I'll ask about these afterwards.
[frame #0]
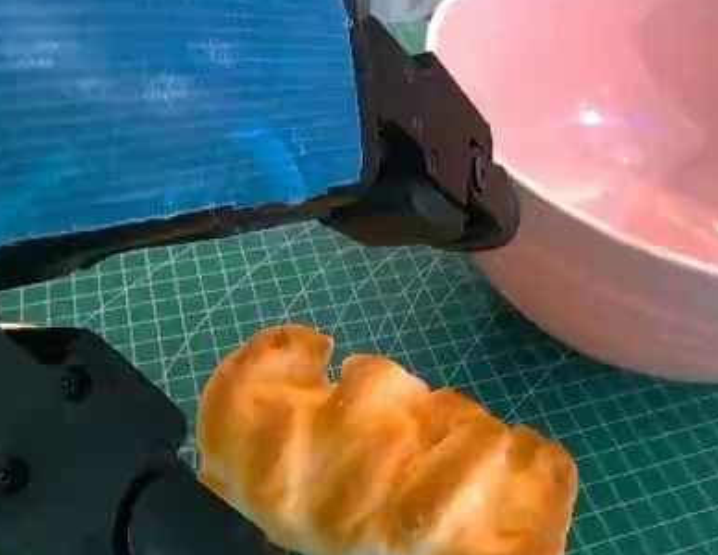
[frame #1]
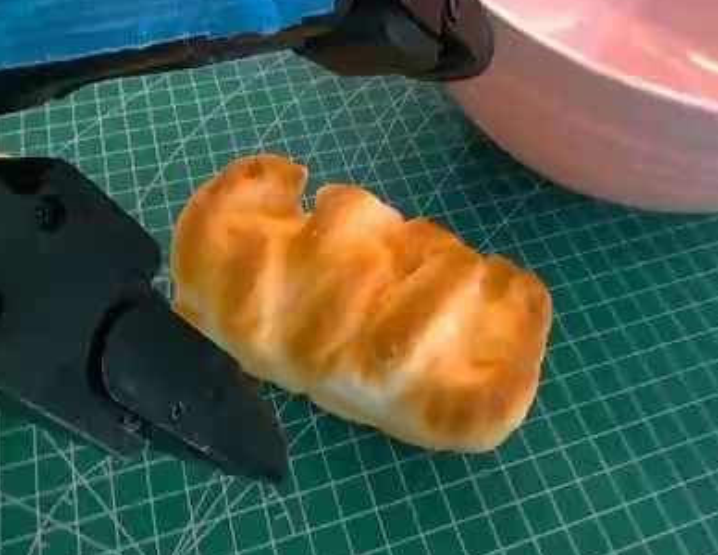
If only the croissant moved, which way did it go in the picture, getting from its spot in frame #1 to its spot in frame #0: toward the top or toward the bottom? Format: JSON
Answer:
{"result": "toward the bottom"}
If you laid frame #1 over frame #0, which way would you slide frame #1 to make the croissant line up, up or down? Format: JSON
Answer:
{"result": "down"}
